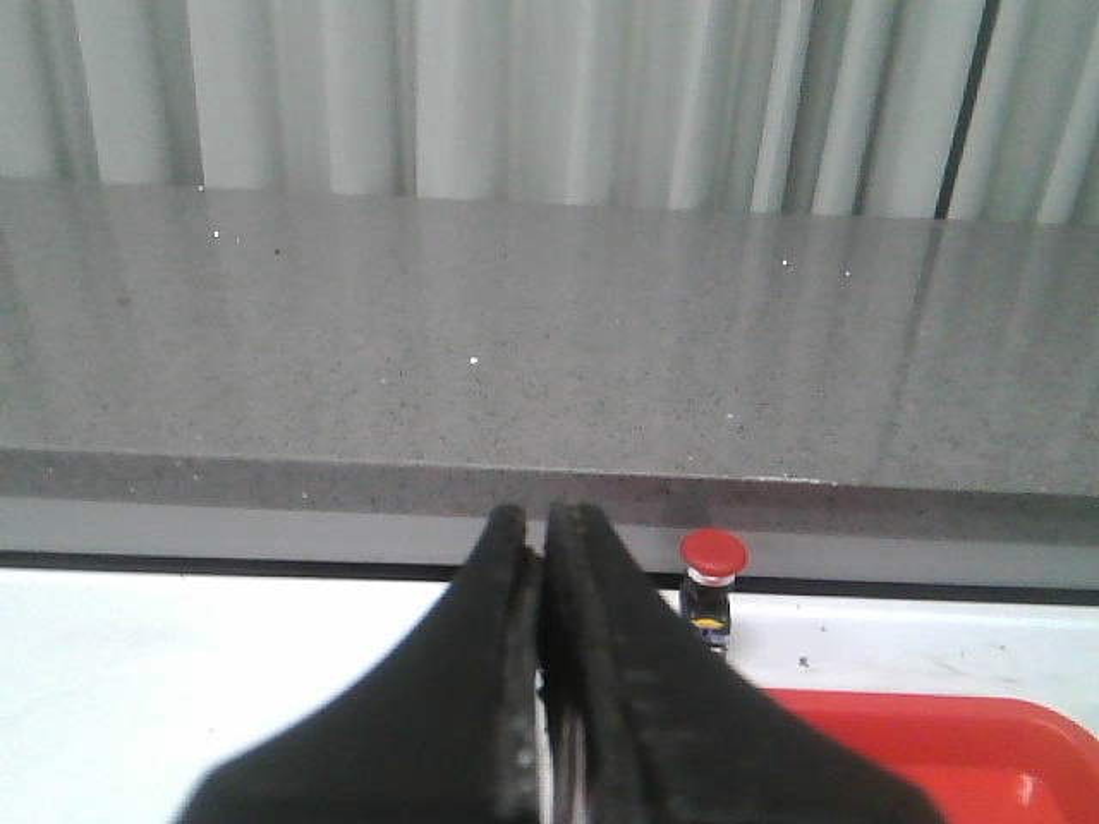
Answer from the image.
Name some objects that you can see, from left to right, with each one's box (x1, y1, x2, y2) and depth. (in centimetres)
- small jar with red lid: [680, 529, 749, 656], 48.8 cm
- red tray: [769, 690, 1099, 824], 44.7 cm

